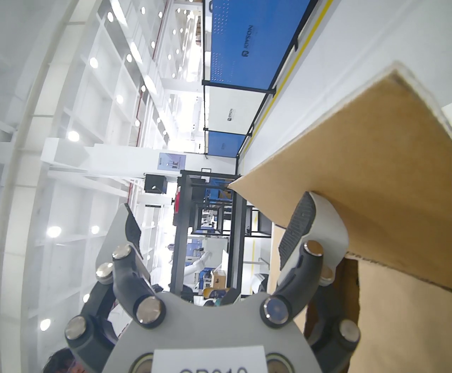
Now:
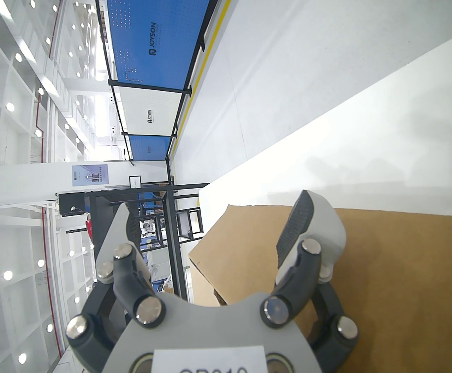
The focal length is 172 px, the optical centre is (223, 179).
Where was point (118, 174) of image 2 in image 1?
[192, 165]
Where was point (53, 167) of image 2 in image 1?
[144, 152]
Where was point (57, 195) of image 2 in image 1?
[145, 174]
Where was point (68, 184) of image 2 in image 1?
[154, 167]
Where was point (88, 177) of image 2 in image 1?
[170, 164]
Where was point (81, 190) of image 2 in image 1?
[163, 174]
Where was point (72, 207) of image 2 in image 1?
[154, 187]
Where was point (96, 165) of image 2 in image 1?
[177, 154]
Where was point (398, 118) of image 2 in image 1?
out of view
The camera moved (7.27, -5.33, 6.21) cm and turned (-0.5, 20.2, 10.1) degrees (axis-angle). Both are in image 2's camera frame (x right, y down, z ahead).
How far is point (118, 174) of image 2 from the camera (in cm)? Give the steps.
Same point in image 1: (192, 165)
Lens distortion: small
With the camera's turn undone = (192, 165) rotated by (0.5, -20.2, -10.1) degrees = (120, 174)
Disparity in x = 120 - 118 = 2 px, too small to triangulate
Depth ≈ 370.6 cm
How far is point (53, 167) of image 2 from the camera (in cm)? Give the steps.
Same point in image 1: (144, 152)
Lens distortion: too large to triangulate
Depth ≈ 323.6 cm
